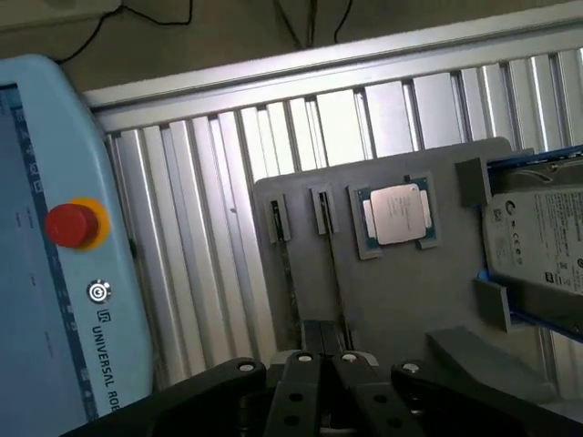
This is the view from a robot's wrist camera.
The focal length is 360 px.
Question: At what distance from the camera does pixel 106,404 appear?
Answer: 25.5 cm.

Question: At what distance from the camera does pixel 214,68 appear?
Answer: 28.1 cm.

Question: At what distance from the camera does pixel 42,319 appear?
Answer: 25.7 cm.

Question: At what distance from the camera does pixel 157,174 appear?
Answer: 28.7 cm.

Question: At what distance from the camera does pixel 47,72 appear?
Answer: 24.2 cm.

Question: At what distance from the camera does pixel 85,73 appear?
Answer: 112.0 cm.

